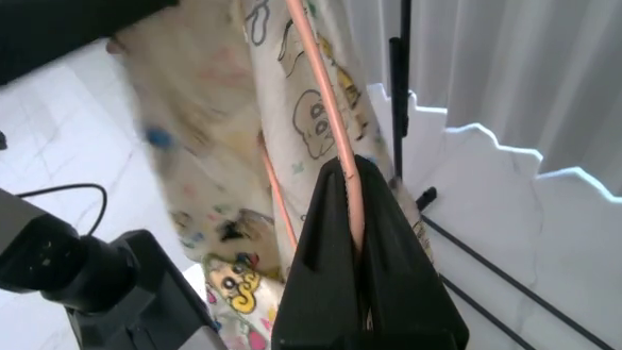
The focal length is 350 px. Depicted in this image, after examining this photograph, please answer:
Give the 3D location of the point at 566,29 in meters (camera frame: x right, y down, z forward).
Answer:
(0.763, -0.436, 0.985)

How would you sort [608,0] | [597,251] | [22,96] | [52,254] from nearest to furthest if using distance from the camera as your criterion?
[52,254]
[608,0]
[597,251]
[22,96]

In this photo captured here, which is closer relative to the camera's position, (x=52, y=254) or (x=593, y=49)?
(x=52, y=254)

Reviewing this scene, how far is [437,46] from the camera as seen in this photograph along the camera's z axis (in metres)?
1.393

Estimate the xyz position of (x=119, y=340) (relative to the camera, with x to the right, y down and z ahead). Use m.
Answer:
(-0.248, 0.215, 0.438)

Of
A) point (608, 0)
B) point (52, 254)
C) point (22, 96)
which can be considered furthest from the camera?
point (22, 96)

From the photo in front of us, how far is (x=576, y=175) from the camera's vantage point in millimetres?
1248

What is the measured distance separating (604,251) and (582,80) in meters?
0.556

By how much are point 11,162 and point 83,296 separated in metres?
2.321

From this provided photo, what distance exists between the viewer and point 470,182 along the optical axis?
1.339 metres

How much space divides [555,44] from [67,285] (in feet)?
4.399

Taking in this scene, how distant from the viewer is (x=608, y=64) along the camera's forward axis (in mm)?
950

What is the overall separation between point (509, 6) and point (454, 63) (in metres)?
0.285

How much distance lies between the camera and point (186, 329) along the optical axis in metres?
0.427

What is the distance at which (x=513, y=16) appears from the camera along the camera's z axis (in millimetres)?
1083

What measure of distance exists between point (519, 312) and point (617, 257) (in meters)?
0.377

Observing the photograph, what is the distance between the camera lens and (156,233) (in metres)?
1.483

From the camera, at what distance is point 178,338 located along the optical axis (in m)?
0.421

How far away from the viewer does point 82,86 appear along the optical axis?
2529 mm

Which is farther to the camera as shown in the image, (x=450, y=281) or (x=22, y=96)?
(x=22, y=96)

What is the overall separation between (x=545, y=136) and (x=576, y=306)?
23.71 inches

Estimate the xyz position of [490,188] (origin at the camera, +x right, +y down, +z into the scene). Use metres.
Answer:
(0.697, 0.053, 1.303)

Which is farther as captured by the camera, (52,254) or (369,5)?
(369,5)
